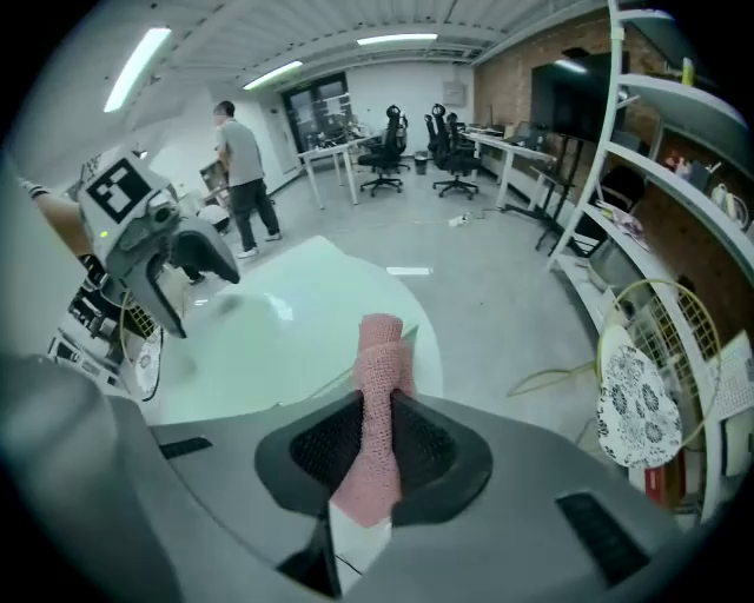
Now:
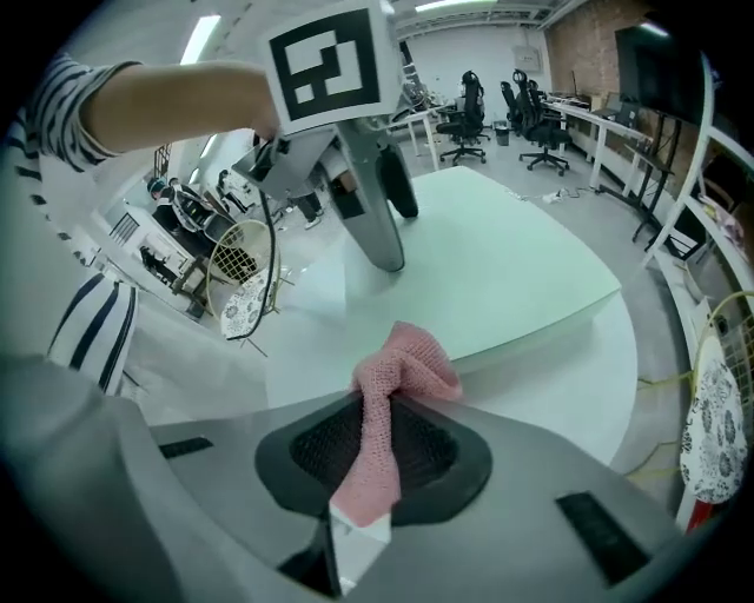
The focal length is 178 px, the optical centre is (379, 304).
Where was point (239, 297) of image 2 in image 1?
[151, 345]
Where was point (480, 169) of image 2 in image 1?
[395, 197]
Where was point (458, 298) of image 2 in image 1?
[232, 376]
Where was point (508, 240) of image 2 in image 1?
[285, 319]
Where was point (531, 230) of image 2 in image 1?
[312, 304]
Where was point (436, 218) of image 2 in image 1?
[251, 296]
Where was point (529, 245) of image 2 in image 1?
[299, 323]
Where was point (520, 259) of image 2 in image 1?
[283, 339]
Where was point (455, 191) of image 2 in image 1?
[281, 261]
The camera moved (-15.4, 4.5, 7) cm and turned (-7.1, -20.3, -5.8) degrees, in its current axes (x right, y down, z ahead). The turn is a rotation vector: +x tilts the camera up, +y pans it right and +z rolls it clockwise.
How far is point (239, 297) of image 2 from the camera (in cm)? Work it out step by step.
Match in image 1: (151, 345)
Lens distortion: too large to triangulate
Depth by eye ≈ 80.5 cm
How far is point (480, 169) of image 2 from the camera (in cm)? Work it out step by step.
Match in image 1: (395, 197)
Lens distortion: too large to triangulate
Depth by eye ≈ 165.4 cm
